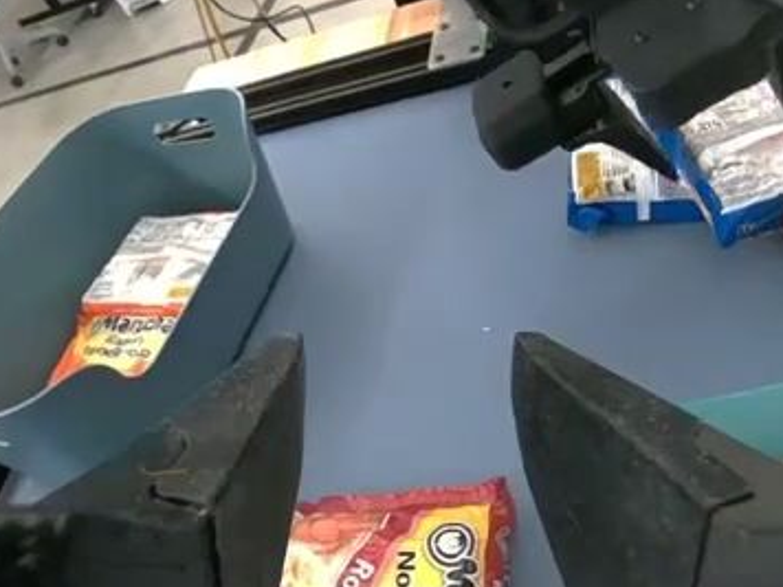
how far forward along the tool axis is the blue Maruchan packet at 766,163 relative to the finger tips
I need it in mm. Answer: 255 mm.
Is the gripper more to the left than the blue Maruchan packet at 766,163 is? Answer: Yes.
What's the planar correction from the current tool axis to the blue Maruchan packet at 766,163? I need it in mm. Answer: Right 203 mm and down 32 mm.
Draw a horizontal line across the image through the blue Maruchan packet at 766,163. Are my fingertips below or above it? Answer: Below.
